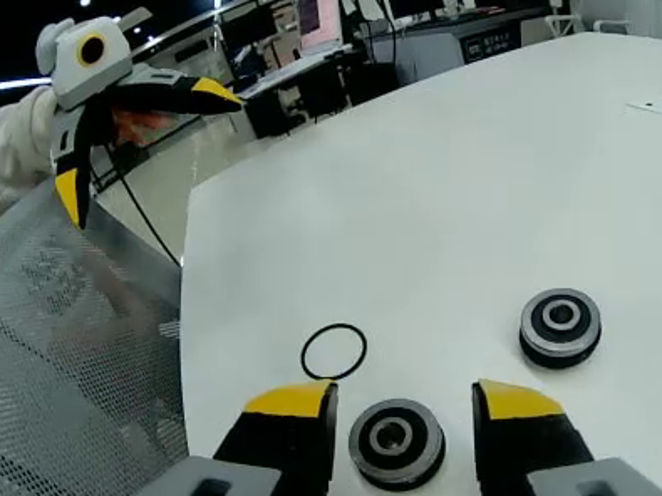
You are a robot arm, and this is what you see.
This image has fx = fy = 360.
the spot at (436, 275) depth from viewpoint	0.232 m
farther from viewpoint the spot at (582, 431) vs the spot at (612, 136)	the spot at (612, 136)
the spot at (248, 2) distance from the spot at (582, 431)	6.031 m
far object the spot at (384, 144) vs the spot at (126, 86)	the spot at (384, 144)
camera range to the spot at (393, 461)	0.129 m
